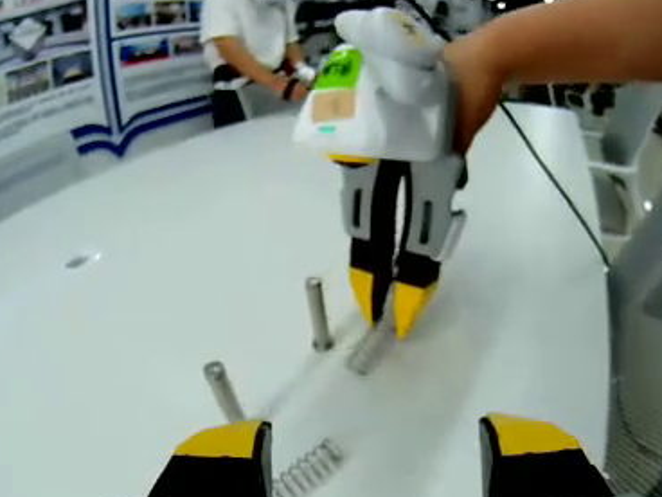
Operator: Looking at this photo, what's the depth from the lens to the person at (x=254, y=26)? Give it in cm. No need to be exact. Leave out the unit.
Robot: 131
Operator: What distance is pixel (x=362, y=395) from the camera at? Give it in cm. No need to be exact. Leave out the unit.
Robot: 23
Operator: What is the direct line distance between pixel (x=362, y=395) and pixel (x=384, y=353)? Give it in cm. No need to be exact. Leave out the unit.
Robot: 4
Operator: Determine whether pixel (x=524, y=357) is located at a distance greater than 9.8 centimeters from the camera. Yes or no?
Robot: yes
